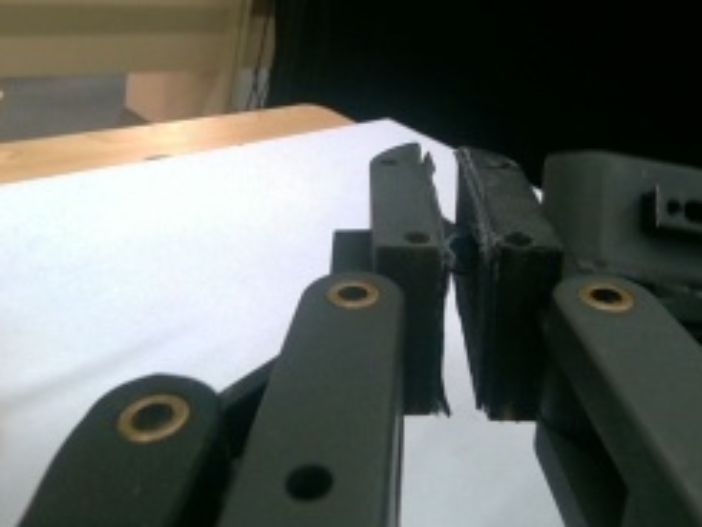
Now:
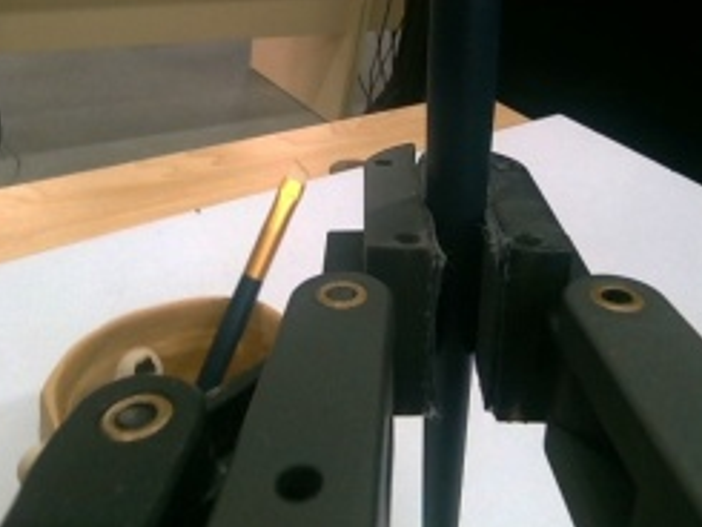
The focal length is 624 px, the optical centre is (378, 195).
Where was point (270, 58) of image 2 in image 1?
[145, 97]
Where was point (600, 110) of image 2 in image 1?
[458, 136]
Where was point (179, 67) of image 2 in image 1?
[45, 106]
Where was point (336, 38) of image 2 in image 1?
[211, 75]
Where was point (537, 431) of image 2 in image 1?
hidden
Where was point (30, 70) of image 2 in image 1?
out of view
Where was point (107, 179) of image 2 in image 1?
out of view
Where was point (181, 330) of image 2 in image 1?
out of view
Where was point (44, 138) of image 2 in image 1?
out of view
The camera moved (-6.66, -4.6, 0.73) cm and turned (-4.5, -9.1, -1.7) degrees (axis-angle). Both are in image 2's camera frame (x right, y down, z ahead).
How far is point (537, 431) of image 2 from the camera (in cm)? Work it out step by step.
In image 1: hidden, so can't triangulate
Depth by eye ≈ 27.9 cm
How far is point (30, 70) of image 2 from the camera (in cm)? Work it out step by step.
In image 1: out of view, so can't triangulate
Depth by eye ≈ 207.2 cm
